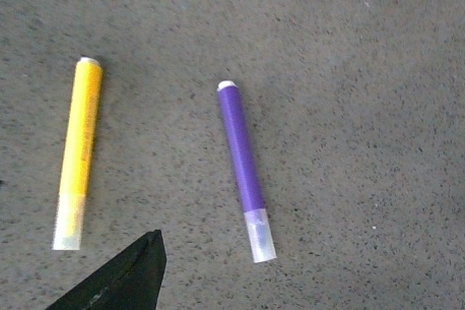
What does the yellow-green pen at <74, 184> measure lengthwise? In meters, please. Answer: 0.128
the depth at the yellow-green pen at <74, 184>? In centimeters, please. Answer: 25.7
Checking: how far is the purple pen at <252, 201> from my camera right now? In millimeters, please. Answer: 275
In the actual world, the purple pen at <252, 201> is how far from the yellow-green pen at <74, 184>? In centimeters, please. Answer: 11.4
